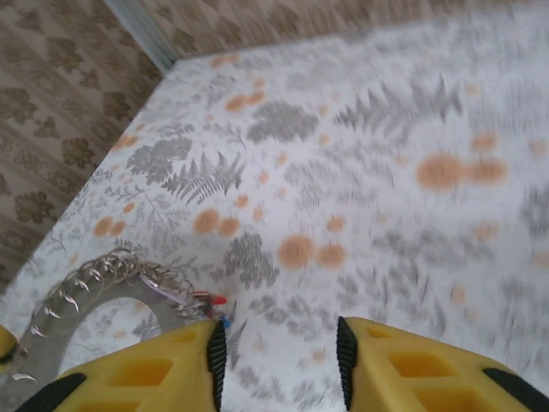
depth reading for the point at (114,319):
42.8 cm.
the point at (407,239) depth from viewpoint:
32.3 cm.
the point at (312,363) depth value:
29.8 cm.
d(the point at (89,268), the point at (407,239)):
27.0 cm.
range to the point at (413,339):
7.4 cm.
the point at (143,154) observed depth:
62.1 cm.
